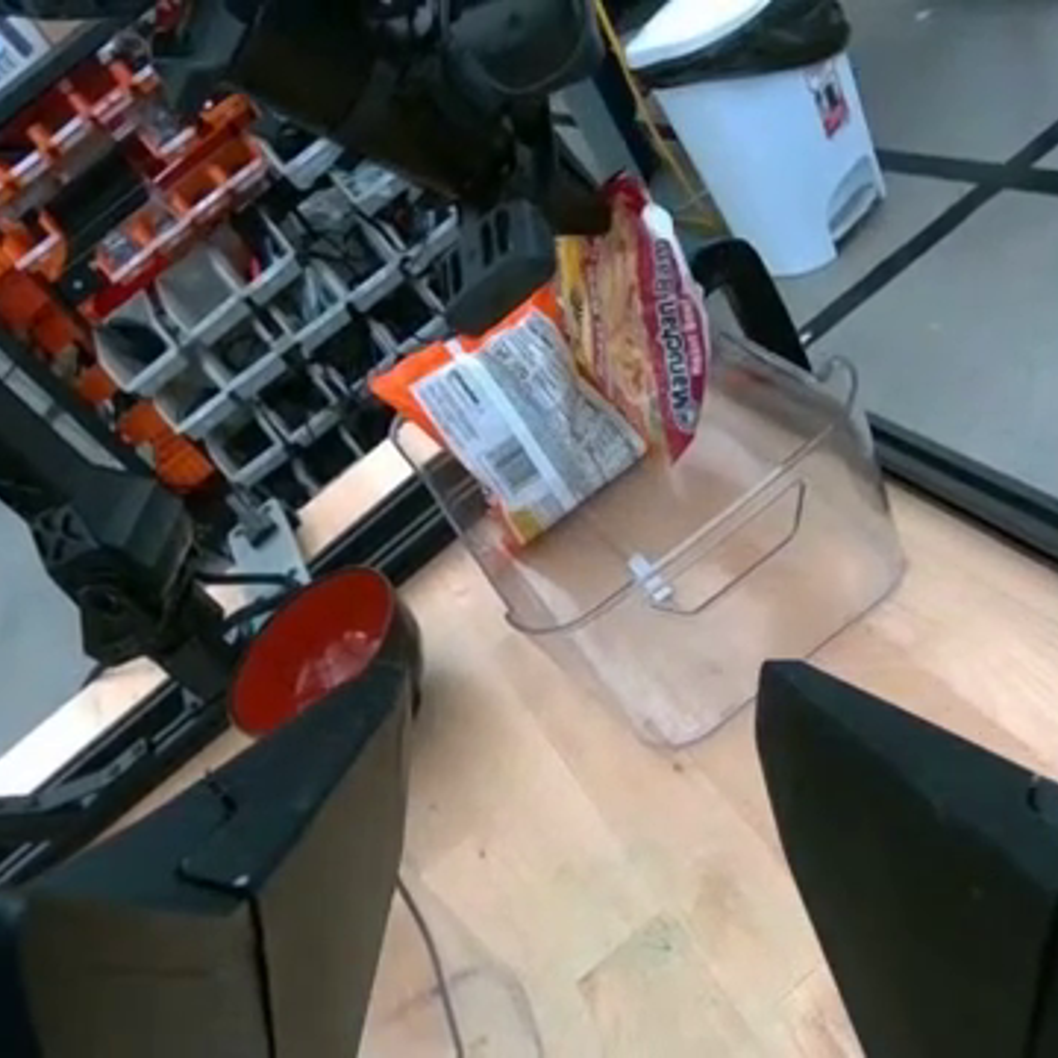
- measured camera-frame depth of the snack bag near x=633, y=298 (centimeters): 45.3
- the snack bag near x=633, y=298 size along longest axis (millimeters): 113
